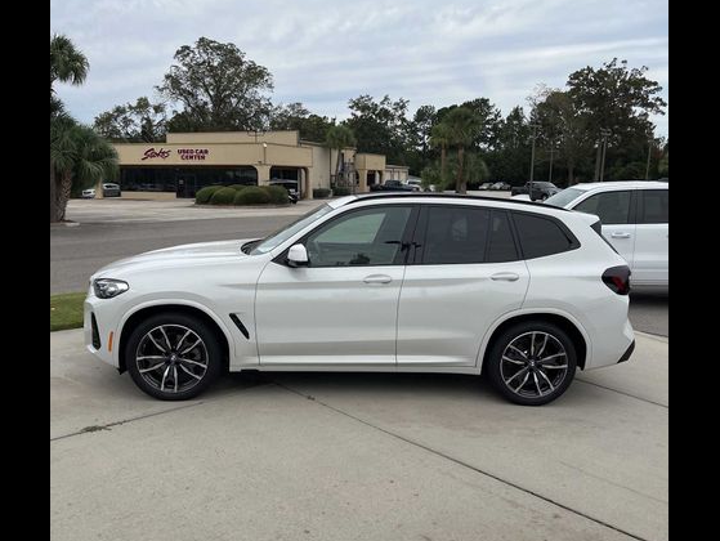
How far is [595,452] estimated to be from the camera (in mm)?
4386

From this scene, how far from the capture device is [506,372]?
17.4 ft

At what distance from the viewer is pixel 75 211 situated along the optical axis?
38.0m

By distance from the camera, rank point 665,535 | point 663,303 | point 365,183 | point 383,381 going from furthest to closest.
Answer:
1. point 365,183
2. point 663,303
3. point 383,381
4. point 665,535

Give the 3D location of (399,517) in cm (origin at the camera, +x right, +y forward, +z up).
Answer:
(21, 342, -130)

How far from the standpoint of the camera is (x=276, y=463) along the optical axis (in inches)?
158

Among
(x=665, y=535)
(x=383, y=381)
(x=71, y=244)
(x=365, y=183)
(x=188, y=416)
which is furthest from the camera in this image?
(x=365, y=183)

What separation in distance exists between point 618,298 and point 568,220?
0.76 metres

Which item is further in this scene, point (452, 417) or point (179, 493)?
point (452, 417)

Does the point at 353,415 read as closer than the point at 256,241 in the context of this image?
Yes

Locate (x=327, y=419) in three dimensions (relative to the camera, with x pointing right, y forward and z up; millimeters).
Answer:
(-238, 4786, -1098)

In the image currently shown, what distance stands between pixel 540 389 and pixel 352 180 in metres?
68.4

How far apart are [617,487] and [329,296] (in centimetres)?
244

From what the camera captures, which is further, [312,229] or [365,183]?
[365,183]

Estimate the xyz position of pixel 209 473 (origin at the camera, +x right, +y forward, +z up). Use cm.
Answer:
(-90, 387, -121)

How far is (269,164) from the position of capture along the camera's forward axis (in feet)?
184

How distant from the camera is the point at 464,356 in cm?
524

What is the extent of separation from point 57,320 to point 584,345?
600 cm

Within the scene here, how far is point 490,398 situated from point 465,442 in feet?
3.35

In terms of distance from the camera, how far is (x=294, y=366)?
518 centimetres

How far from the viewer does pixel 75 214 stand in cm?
3551

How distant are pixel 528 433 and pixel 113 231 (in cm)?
2314

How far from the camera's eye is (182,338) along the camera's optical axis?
16.8 ft
